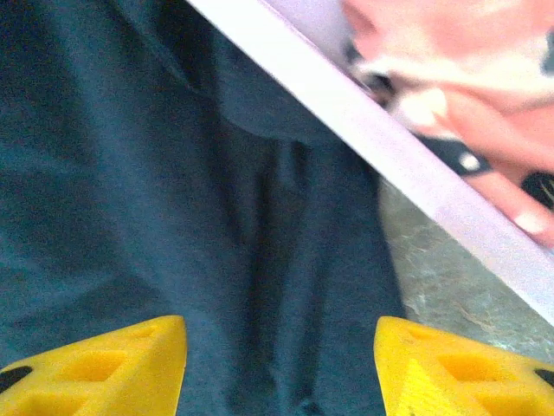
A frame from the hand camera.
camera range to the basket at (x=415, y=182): 8.5 cm
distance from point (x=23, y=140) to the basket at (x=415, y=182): 22.7 cm
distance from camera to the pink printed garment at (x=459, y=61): 9.9 cm
